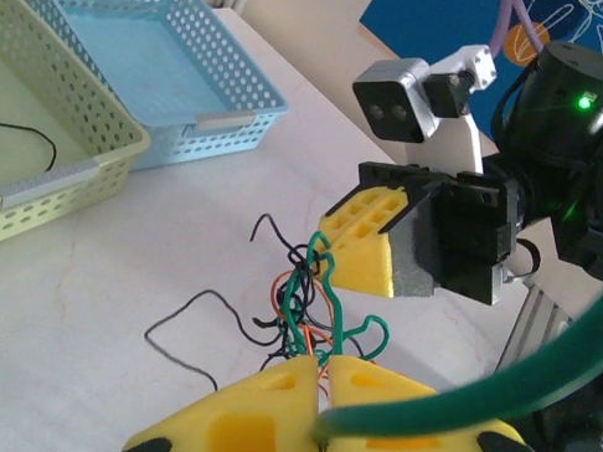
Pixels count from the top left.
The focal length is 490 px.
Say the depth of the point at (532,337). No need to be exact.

Approximately 68 cm.

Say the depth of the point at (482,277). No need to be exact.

Approximately 26 cm.

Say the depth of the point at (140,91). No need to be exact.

Approximately 61 cm.

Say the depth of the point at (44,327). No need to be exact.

Approximately 39 cm.

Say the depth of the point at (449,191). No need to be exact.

Approximately 26 cm.

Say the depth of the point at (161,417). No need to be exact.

Approximately 39 cm.

